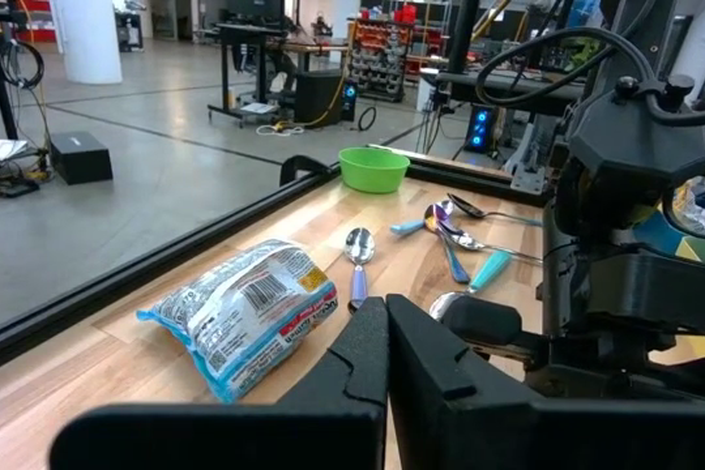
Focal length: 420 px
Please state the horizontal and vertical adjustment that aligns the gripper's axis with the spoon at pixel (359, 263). right: 0.7 centimetres / down: 13.3 centimetres
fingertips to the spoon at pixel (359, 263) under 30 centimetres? no
